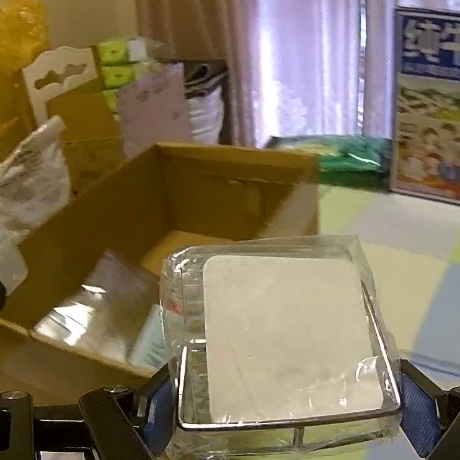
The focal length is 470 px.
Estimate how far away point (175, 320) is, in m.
0.126
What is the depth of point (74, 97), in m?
1.137
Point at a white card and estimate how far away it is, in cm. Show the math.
Pixel: (285, 324)
Opposite edges: (207, 340), (368, 329)
Size in the image = √((368 - 207)² + (340 - 329)²) = 161 px
Physical size ≈ 4.6 cm
Depth = focal length · physical size / size in the image = 470 · 4.6 / 161 = 13.4 cm
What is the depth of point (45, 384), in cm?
29.5
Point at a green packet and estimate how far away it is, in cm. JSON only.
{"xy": [347, 159], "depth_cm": 69.4}
